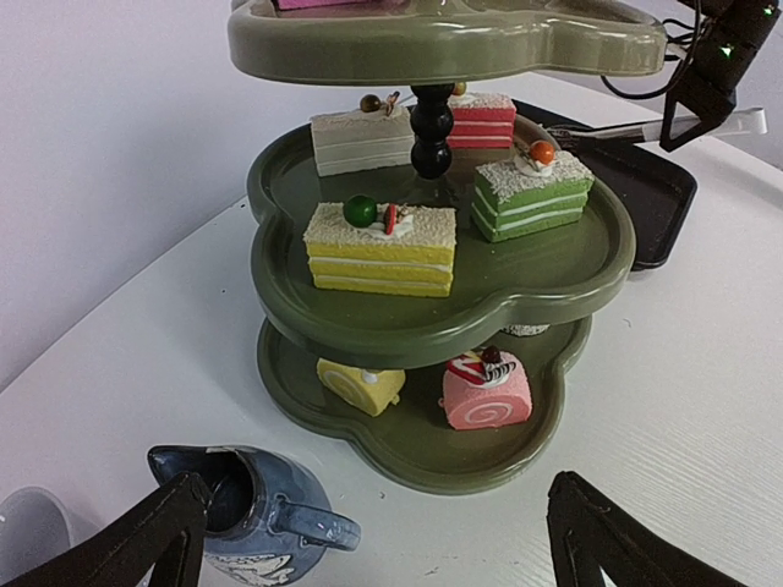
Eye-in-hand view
- With the origin at the blue jug and x increasing to the right in the image, is the green cake at (x=535, y=195)'s x coordinate positive or negative?
A) negative B) positive
- B)
- If the robot must leave behind whichever item appears nearer the top of the photo, which of the blue jug or the pink roll does it take?
A) the blue jug B) the pink roll
- A)
- Taking image rows numbered from the bottom, is the row of the pink roll minus the row of the blue jug positive or negative?
A) negative B) positive
- B)
- If a pointer moved straight across the picture from left to right, would it pass the blue jug before the yellow cake at (x=381, y=245)?
A) no B) yes
- B)
